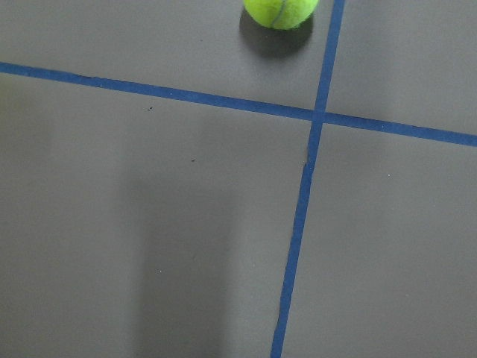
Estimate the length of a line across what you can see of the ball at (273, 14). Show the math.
Real size ≈ 4.9 cm
Endpoints: (250, 14), (310, 14)
Size in pixels = 310 − 250 = 60 px
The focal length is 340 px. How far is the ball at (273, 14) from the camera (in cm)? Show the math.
Distance = focal length × real size ÷ size in pixels = 340 × 4.9 ÷ 60 = 27.8 cm
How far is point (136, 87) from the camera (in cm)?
33.3
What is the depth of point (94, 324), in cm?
34.2
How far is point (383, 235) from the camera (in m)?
0.32
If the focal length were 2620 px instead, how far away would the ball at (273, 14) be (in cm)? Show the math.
Distance = focal length × real size ÷ size in pixels = 2620 × 4.9 ÷ 60 = 214.0 cm
